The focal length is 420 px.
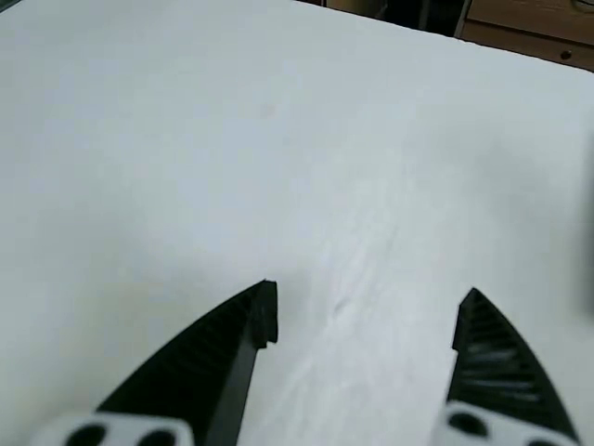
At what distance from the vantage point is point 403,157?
0.272 m

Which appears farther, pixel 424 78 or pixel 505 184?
pixel 424 78

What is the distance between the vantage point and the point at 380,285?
21.6 centimetres

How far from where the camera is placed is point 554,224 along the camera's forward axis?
9.57 inches

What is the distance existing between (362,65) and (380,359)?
0.234 m

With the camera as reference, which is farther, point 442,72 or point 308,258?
point 442,72

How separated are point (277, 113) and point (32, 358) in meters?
0.204

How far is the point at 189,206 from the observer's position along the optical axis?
24.5 cm

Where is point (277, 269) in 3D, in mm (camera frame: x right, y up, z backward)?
(-11, -25, -221)

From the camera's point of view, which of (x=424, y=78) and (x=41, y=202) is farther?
(x=424, y=78)

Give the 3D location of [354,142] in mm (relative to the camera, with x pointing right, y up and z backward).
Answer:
(37, 53, -279)

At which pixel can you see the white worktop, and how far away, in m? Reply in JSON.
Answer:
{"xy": [187, 139], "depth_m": 0.278}

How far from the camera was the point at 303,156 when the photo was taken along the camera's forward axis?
27.1cm

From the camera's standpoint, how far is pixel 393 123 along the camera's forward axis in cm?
29.2

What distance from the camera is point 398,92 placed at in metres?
0.313

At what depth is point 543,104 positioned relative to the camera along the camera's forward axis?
0.310 meters

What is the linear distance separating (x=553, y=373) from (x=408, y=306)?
2.75 inches

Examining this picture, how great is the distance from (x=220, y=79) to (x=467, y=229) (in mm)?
207
